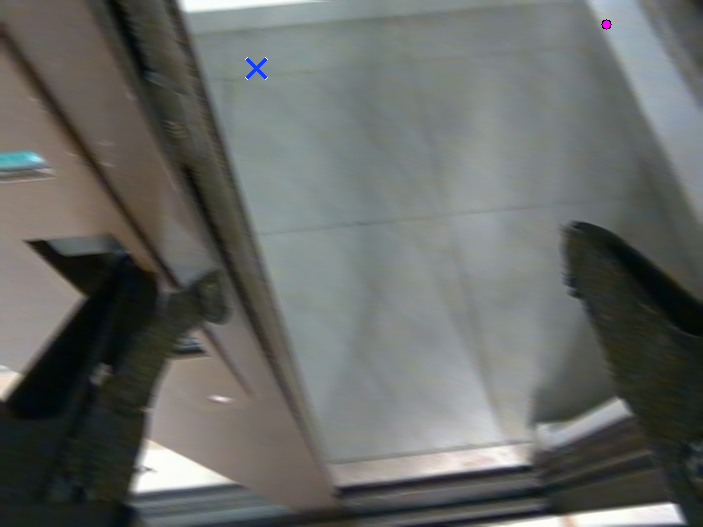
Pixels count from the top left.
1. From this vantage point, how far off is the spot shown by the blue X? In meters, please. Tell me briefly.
About 1.61 meters.
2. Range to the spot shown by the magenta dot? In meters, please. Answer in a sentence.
I'd estimate 1.61 meters.
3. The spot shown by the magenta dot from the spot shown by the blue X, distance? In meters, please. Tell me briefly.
Around 1.10 meters, point to point.
